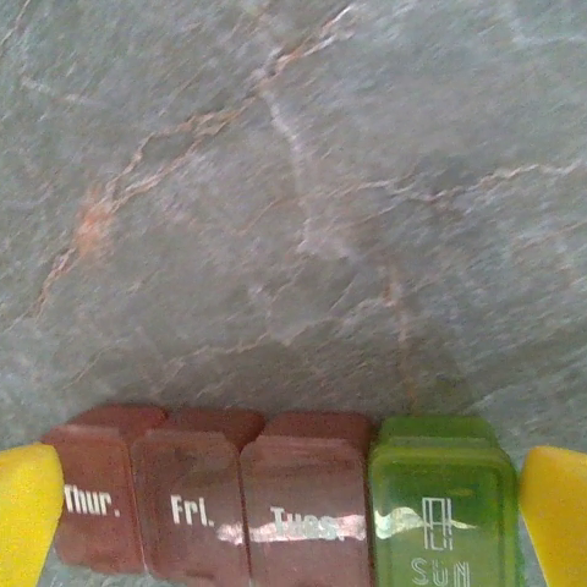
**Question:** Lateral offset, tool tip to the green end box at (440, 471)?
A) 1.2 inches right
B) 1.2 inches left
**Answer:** A)

